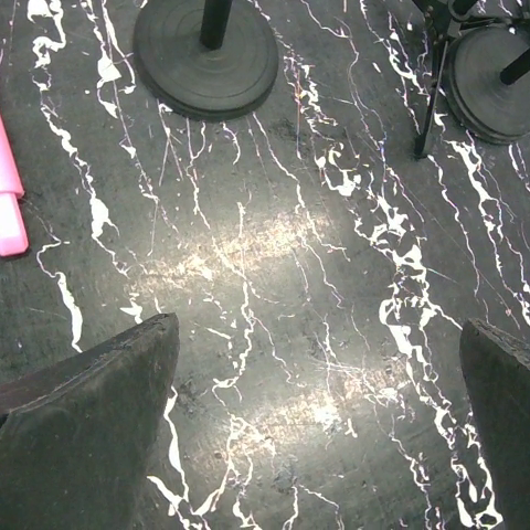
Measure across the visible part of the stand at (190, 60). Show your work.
Physical size ≈ 10.7 cm
Edges: (136, 60), (278, 60)
Size in pixels = 278 − 136 = 142 px
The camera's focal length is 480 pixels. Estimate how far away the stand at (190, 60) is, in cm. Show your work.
Depth = focal length × physical size ÷ size in pixels = 480 × 10.7 ÷ 142 = 36.2 cm
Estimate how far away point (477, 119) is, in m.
0.44
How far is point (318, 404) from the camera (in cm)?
36.9
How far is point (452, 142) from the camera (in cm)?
44.3
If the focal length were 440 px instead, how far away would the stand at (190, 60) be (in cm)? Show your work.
Depth = focal length × physical size ÷ size in pixels = 440 × 10.7 ÷ 142 = 33.2 cm
